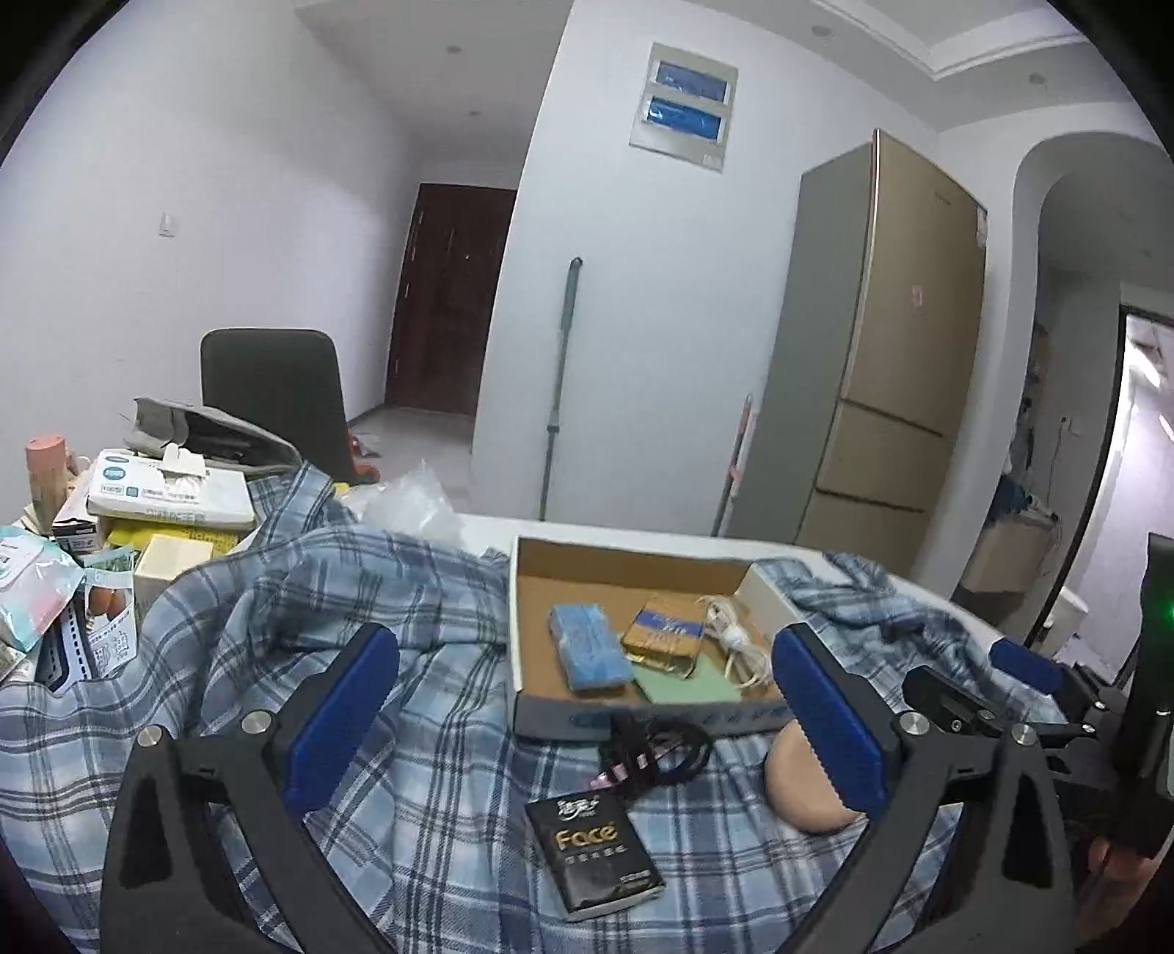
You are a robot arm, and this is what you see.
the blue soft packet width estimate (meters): 0.040
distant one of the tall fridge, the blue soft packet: tall fridge
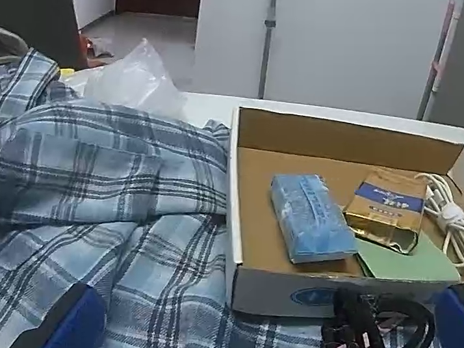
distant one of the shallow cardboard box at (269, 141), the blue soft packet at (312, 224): shallow cardboard box
